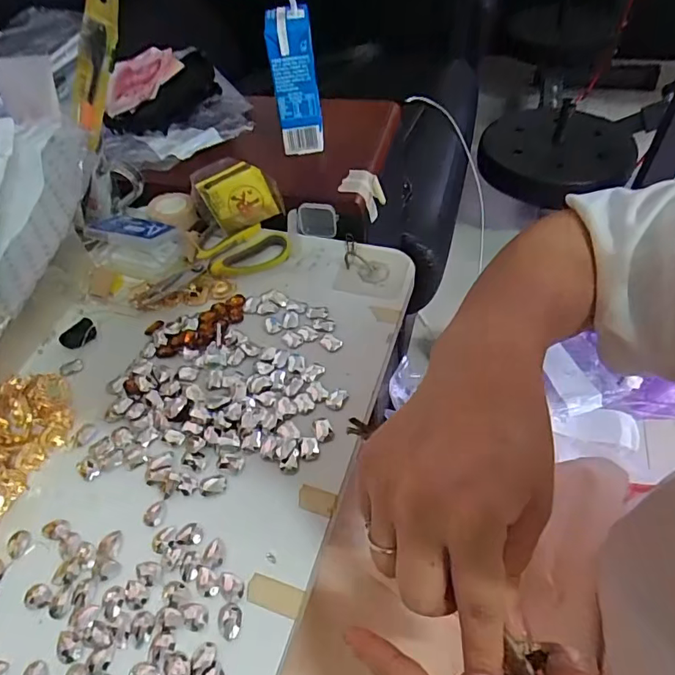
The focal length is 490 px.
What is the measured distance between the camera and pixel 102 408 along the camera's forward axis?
355 millimetres

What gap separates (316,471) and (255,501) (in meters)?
0.043

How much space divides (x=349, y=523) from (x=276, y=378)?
0.116 meters

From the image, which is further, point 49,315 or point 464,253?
point 464,253

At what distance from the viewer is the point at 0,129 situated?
352 millimetres

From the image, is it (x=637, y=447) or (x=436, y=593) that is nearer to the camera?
(x=436, y=593)

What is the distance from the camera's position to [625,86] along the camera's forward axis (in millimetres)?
1587

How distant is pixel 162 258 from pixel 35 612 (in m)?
0.294

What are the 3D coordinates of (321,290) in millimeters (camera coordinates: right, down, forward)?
(-15, -39, 419)

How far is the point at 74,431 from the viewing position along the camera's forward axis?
34.3 cm

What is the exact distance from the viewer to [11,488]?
300 mm

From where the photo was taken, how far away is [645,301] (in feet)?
0.944

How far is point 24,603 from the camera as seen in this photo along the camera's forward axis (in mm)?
271

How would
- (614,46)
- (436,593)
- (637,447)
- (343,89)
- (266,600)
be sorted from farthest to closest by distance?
(614,46), (343,89), (637,447), (266,600), (436,593)

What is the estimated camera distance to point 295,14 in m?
0.415

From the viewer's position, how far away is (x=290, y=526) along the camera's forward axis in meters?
0.294

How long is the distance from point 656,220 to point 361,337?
7.95 inches

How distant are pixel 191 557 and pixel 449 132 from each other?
78.8 cm

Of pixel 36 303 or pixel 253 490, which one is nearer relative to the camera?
pixel 253 490

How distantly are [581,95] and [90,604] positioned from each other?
5.720ft

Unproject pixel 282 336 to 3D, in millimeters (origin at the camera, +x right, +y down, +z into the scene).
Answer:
(-44, 0, 389)

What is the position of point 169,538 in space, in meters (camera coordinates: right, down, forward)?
(-0.103, 0.123, 0.291)

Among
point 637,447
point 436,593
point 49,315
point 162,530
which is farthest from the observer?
point 637,447
